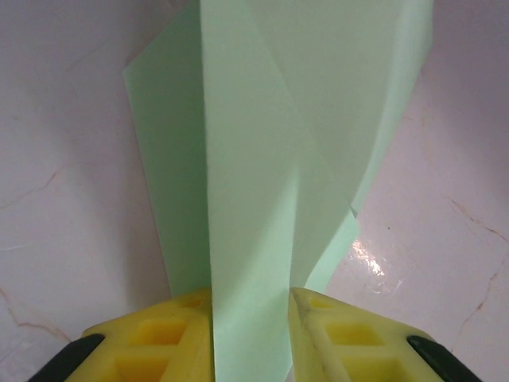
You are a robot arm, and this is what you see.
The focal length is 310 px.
Prompt: If we only count the gripper's forward direction, how far is the paper @ [262, 159] from the fingertips (centimeters)? Leave out the unit.
Response: 3.2

Prompt: How much should the claw move across and up or down to aim at the paper @ [262, 159] (centimeters)?
Response: right: 0.2, then up: 3.3

